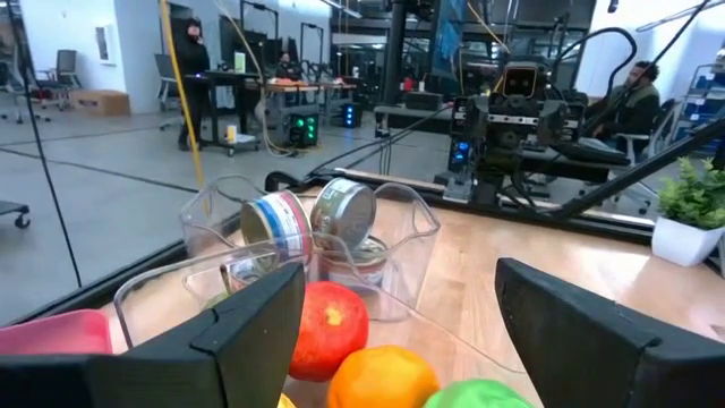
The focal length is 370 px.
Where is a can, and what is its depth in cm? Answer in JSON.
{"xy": [346, 204], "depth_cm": 38.5}
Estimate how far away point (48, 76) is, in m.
5.408
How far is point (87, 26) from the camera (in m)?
5.257
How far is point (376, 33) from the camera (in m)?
5.297
